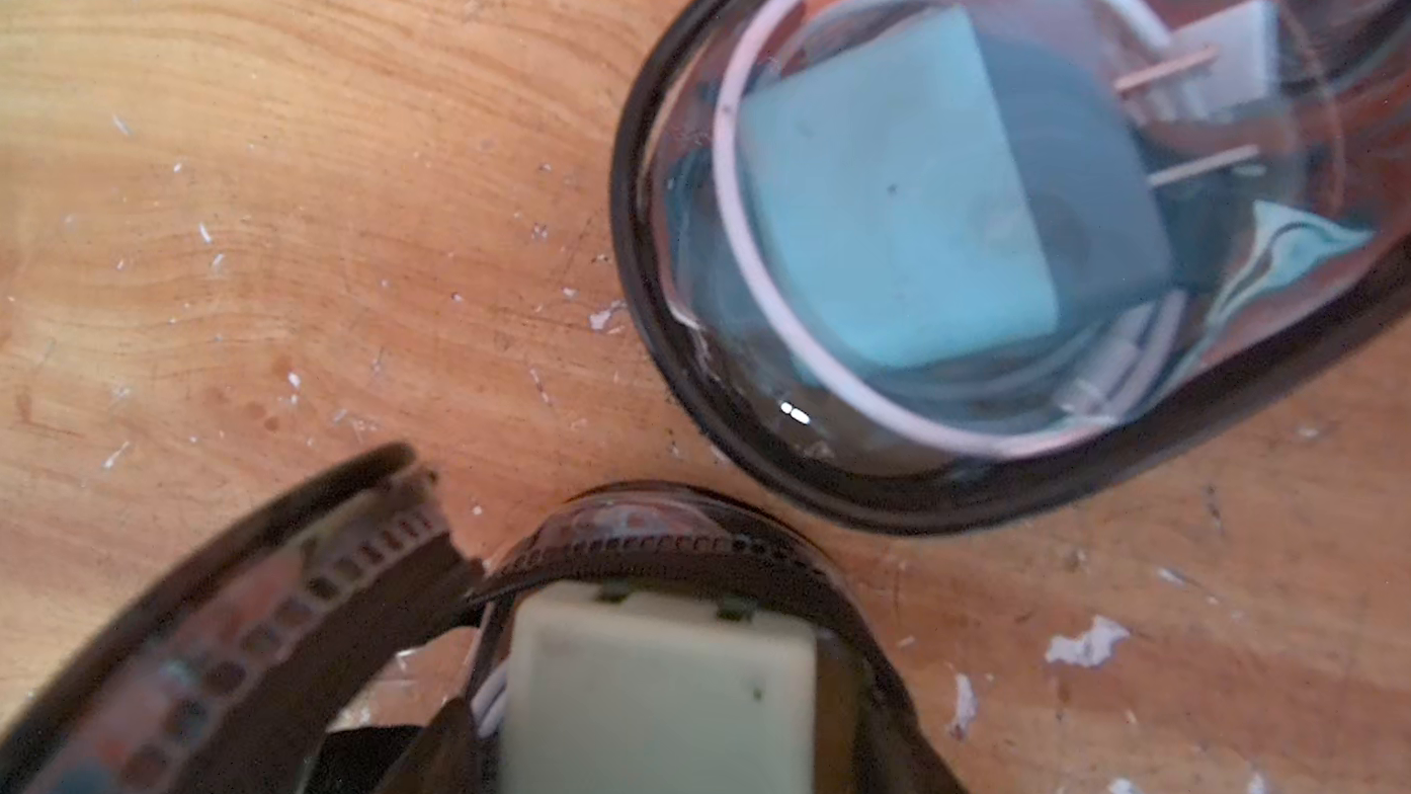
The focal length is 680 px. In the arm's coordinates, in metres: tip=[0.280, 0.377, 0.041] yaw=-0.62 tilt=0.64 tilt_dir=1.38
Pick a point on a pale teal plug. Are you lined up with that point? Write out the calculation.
Pale teal plug: pixel (655, 753)
Going straight down, the gripper lands at: (675, 732)
Offset right in the picture ≈ 0.002 m
Offset up in the picture ≈ 0.004 m
Picture right, in the arm's axes = (cos(yaw), sin(yaw)) = (cos(-0.62), sin(-0.62)) = (0.814, -0.581)
Picture up, in the arm's axes = (-sin(yaw), cos(yaw)) = (0.581, 0.814)
Move = offset right × picture right + offset up × picture up = 0.002 × (0.814, -0.581) + 0.004 × (0.581, 0.814) = (0.004, 0.002) m
Target = tip + move = (0.280, 0.377) + (0.004, 0.002) = (0.284, 0.379) m
Length of the move = √(0.004² + 0.002²) = 0.004 m
Lined up (within 0.02 m)? 0.004 < 0.02, so yes
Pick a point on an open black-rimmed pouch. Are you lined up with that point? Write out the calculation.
Open black-rimmed pouch: pixel (247, 677)
Going straight down, the gripper lands at: (675, 732)
Offset right in the picture ≈ -0.027 m
Offset up in the picture ≈ 0.019 m
Picture right, in the arm's axes = (cos(yaw), sin(yaw)) = (cos(-0.62), sin(-0.62)) = (0.814, -0.581)
Picture up, in the arm's axes = (-sin(yaw), cos(yaw)) = (0.581, 0.814)
Move = offset right × picture right + offset up × picture up = -0.027 × (0.814, -0.581) + 0.019 × (0.581, 0.814) = (-0.011, 0.031) m
Target = tip + move = (0.280, 0.377) + (-0.011, 0.031) = (0.269, 0.408) m
Length of the move = √((-0.011)² + 0.031²) = 0.033 m
Lined up (within 0.02 m)? 0.033 ≥ 0.02, so no
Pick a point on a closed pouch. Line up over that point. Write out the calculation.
Closed pouch: pixel (1089, 122)
Going straight down, the gripper lands at: (675, 732)
Offset right in the picture ≈ 0.053 m
Offset up in the picture ≈ 0.074 m
Picture right, in the arm's axes = (cos(yaw), sin(yaw)) = (cos(-0.62), sin(-0.62)) = (0.814, -0.581)
Picture up, in the arm's axes = (-sin(yaw), cos(yaw)) = (0.581, 0.814)
Move = offset right × picture right + offset up × picture up = 0.053 × (0.814, -0.581) + 0.074 × (0.581, 0.814) = (0.086, 0.029) m
Target = tip + move = (0.280, 0.377) + (0.086, 0.029) = (0.366, 0.406) m
Length of the move = √(0.086² + 0.029²) = 0.091 m
Already lined up (within 0.02 m)? 0.091 ≥ 0.02, so no
